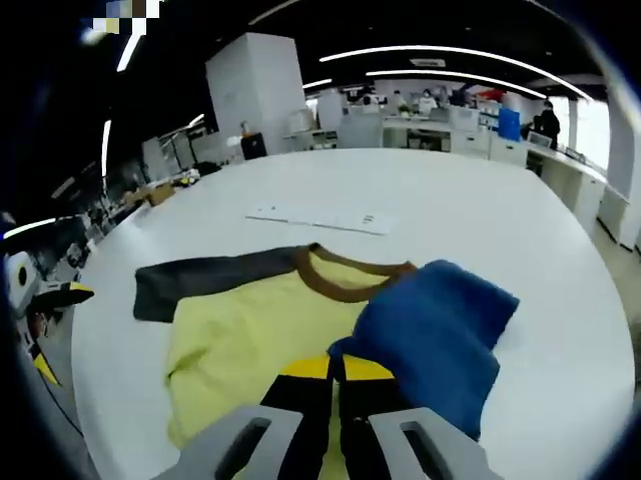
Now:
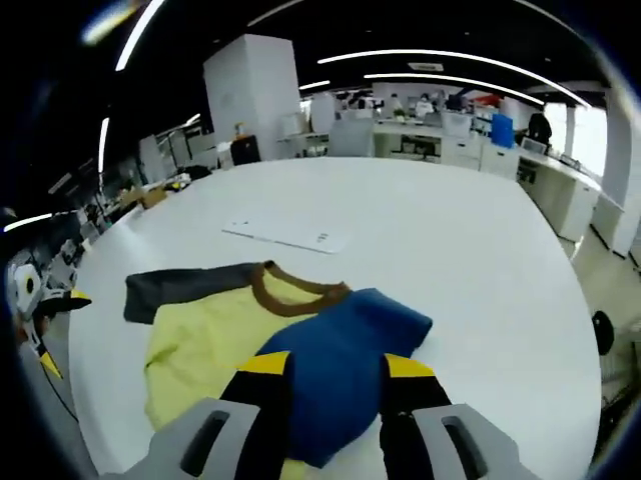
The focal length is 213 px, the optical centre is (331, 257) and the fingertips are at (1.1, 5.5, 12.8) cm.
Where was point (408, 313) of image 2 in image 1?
[491, 288]
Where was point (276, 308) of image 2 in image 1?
[335, 293]
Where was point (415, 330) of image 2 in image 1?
[503, 308]
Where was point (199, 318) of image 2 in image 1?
[234, 310]
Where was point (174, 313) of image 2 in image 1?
[200, 306]
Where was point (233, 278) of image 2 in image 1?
[271, 264]
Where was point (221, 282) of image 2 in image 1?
[257, 269]
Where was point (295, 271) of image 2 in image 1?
[347, 253]
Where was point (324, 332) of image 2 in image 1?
[413, 308]
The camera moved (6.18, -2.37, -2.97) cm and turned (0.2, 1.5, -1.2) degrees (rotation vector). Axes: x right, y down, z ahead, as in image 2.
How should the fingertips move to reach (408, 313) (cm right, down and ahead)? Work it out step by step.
Match in image 1: (491, 288)
Lens distortion: too large to triangulate
Depth ≈ 18.2 cm
Right of the camera ≈ 7.0 cm
Down from the camera ≈ 5.1 cm
Offset = (right, down, depth) − fingertips = (7.0, 5.1, 18.2) − (1.1, 5.5, 12.8) = (5.9, -0.4, 5.4) cm
Between the fingers? no
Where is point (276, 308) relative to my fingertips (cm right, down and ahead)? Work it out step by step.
Match in image 1: (335, 293)
Lens distortion: small
With the camera's turn undone = (335, 293) rotated by (-0.2, -1.5, 1.2) degrees = (329, 294)
Shift in x = 329 − 276 = 53 px
Pixels from centre = 329 − 331 = -2 px
Depth = (focal length × move right − pixels from centre × move ahead) / shift = (213 × 6.18 − (-2) × (-2.97)) / 53 = (1316.34 − 5.94) / 53 = 1310.4 / 53 = 24.7 cm
Right of the camera ≈ -6.6 cm
Down from the camera ≈ 6.2 cm
Offset = (right, down, depth) − fingertips = (-6.6, 6.2, 24.7) − (1.1, 5.5, 12.8) = (-7.7, 0.7, 11.9) cm
Between the fingers? no
